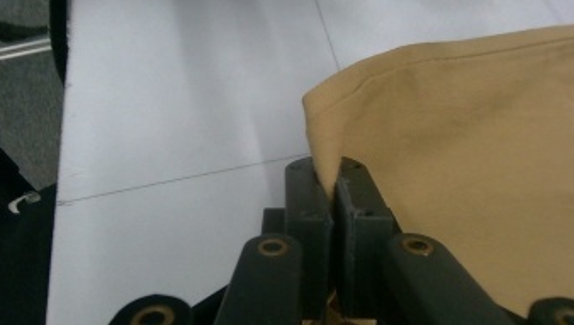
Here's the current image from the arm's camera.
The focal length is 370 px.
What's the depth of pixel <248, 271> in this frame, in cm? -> It's roughly 6.4 centimetres from the lens.
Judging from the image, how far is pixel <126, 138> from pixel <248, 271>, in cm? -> I'd say 9.3 centimetres.
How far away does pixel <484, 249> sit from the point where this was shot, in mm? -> Roughly 94 millimetres.
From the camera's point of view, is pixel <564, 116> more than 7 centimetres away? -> yep
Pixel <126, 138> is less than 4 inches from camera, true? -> nope
